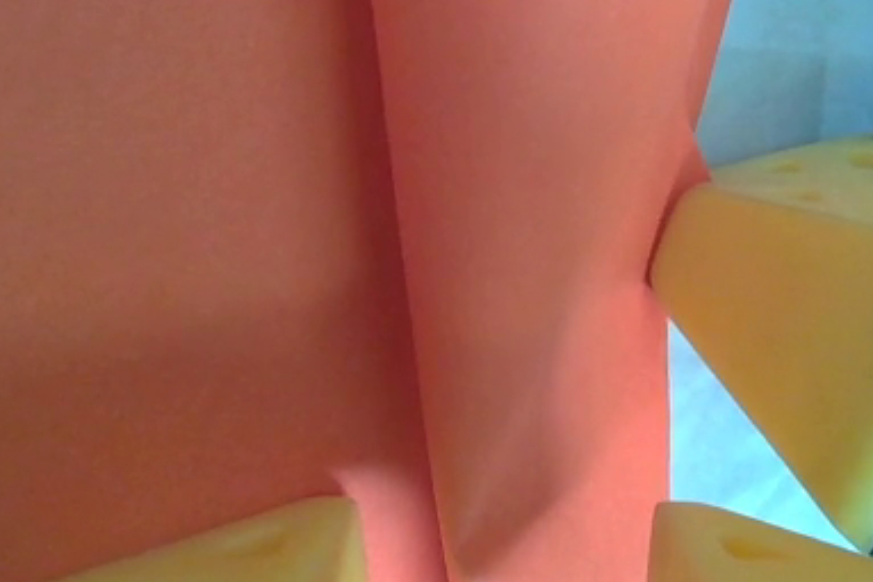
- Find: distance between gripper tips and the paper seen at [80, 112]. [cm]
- The gap is 5.9 cm.
